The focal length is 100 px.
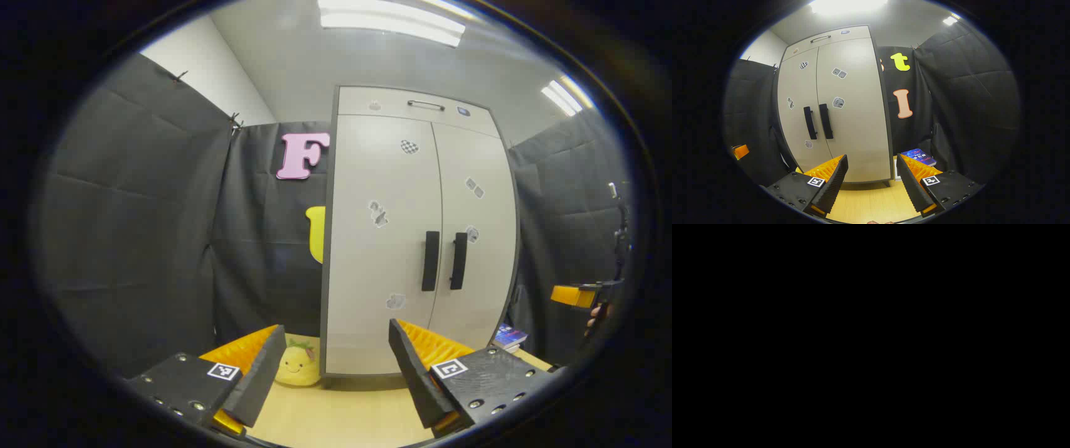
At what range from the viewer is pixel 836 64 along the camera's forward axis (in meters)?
0.344

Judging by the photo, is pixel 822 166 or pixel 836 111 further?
pixel 836 111

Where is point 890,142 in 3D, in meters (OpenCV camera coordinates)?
(0.078, 0.133, 0.391)

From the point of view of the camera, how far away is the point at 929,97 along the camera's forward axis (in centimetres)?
91.4

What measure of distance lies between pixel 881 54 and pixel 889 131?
1027 mm

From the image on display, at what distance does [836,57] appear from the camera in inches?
13.36

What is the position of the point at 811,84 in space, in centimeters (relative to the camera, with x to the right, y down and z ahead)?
(-24.9, -14.2, 34.6)

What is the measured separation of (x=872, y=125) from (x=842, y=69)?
0.282 m

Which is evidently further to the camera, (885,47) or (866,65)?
(885,47)

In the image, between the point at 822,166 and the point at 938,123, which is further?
the point at 938,123

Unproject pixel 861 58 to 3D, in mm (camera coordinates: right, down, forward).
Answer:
(-40, -258, 345)

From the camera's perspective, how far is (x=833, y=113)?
0.366 metres

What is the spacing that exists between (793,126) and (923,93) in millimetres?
1145

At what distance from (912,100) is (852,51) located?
2.759 feet

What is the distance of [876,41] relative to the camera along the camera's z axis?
98.1cm

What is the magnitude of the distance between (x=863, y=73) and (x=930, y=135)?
0.979 m

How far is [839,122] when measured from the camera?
371 millimetres

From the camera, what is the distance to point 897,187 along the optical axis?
0.455 metres

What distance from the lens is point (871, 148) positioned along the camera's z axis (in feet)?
1.285

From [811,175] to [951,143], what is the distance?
3.379ft

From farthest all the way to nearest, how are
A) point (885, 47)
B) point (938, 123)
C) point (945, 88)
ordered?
point (885, 47) → point (938, 123) → point (945, 88)

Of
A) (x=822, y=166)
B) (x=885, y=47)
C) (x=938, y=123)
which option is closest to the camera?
(x=822, y=166)

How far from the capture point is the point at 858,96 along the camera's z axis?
1.194 ft
